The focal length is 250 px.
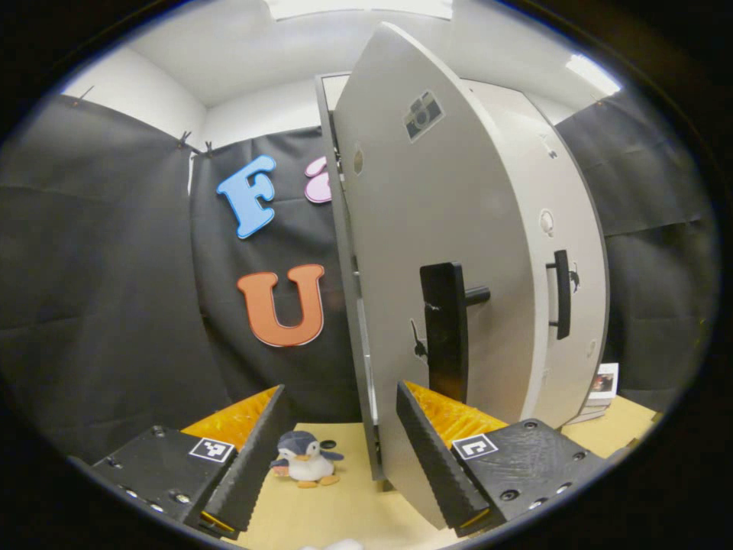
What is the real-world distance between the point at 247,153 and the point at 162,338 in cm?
86.2

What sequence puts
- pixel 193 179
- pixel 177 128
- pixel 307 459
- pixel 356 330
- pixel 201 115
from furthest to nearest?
1. pixel 201 115
2. pixel 177 128
3. pixel 193 179
4. pixel 307 459
5. pixel 356 330

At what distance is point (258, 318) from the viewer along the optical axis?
847mm

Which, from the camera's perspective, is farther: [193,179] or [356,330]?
[193,179]

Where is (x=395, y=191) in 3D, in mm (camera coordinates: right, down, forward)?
(29, -91, 221)

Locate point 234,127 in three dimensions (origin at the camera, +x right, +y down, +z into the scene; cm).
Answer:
(-72.6, -96.6, 99.9)

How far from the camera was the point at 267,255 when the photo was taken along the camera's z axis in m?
0.859

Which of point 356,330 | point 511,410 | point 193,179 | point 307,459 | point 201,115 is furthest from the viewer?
point 201,115

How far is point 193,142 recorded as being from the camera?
2.337 feet

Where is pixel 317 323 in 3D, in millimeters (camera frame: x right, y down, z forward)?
(-181, 205, 876)

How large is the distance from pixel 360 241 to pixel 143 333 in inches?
27.85

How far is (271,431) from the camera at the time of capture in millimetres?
86

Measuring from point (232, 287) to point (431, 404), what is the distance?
0.908 metres

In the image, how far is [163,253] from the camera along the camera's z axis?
595 millimetres

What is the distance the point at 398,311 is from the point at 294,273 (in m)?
0.691

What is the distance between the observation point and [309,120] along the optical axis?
3.113 feet

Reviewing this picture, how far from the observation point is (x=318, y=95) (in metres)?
0.340

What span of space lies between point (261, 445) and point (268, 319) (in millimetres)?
856

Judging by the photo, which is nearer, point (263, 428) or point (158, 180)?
point (263, 428)

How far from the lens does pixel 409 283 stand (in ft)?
0.729

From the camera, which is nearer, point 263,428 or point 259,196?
point 263,428

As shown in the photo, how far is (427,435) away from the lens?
0.254ft

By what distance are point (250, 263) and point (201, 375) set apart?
1.690ft
